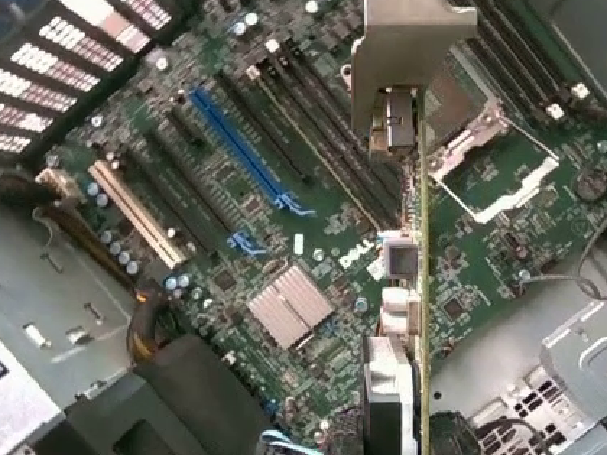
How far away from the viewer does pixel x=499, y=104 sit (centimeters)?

approximately 37.1cm

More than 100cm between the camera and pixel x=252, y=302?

no

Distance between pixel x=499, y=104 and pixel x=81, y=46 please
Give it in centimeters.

approximately 25.8cm

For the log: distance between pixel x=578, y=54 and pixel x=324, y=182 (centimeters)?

approximately 18.6cm

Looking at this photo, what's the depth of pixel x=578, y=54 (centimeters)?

approximately 35.8cm

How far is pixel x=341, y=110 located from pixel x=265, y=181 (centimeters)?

approximately 6.9cm

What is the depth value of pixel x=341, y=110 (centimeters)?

approximately 38.1cm

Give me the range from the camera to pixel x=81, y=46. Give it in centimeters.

approximately 34.4cm

